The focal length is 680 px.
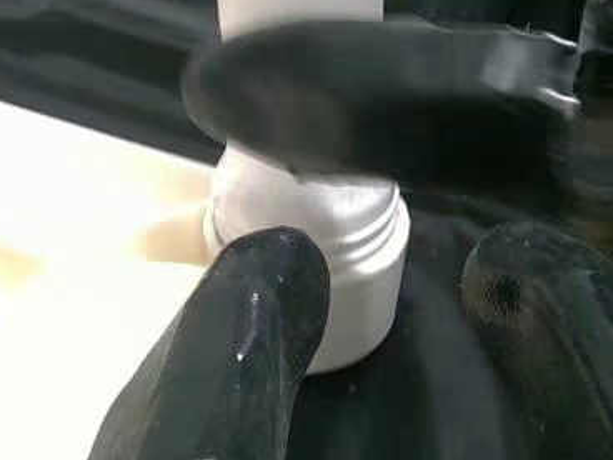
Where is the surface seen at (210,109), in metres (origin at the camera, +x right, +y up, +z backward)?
(-0.020, 0.025, -0.140)

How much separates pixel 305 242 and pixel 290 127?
0.032m

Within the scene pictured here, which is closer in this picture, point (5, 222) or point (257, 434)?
point (257, 434)

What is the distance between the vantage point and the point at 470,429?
0.172 m

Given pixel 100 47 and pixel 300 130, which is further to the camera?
pixel 100 47

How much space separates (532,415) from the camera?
77mm

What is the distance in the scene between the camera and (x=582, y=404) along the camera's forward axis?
6.3 centimetres

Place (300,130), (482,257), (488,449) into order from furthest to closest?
(488,449)
(300,130)
(482,257)

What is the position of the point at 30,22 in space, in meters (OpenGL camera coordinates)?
(-0.150, 0.113, -0.372)

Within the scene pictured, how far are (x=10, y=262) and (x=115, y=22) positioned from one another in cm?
20.9

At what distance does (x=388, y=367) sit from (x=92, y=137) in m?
0.127

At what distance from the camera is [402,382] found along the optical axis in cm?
18.4

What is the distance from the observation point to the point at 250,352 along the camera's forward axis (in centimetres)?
6.6

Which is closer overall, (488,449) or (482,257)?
(482,257)

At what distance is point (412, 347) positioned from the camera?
0.194m

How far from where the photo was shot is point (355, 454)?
165 millimetres

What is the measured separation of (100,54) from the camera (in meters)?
0.347

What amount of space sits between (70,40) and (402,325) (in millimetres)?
254

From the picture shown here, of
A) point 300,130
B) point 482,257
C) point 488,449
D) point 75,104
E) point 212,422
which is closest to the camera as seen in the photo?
point 212,422

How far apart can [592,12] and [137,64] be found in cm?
27.5

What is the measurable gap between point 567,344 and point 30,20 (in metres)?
0.375

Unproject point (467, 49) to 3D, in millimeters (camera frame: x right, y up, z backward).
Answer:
(25, 28, -104)

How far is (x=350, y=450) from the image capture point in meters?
0.165
